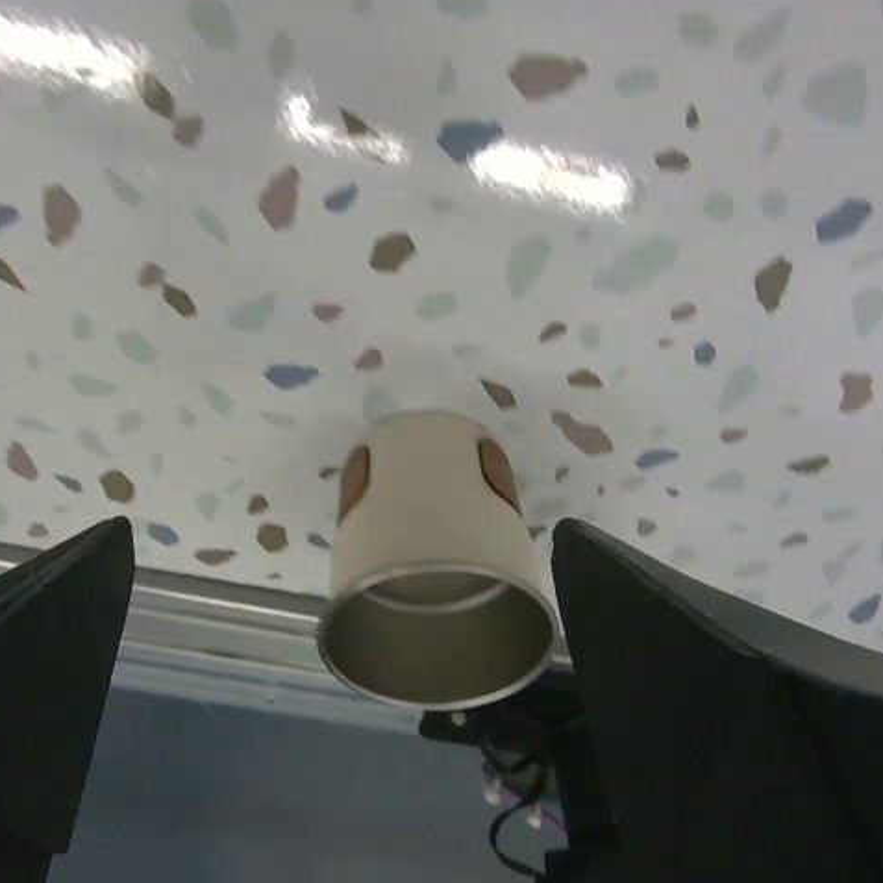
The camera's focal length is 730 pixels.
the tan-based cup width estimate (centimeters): 7
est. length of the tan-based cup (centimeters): 11
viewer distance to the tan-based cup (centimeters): 28
